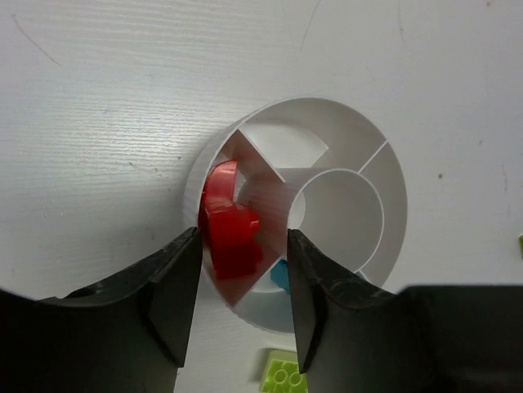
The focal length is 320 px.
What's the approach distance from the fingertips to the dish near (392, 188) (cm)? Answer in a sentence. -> Ignoring sideways offset, the dish near (392, 188) is ahead of the fingertips along the approach axis by 6.8 cm.
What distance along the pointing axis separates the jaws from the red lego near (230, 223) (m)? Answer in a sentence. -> The red lego near (230, 223) lies ahead of the gripper tips, along the gripper axis, by 0.020 m.
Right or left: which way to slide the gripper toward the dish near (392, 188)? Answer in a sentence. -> To reach the dish near (392, 188), the hand has to go right.
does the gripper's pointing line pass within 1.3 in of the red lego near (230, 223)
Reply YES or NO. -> YES
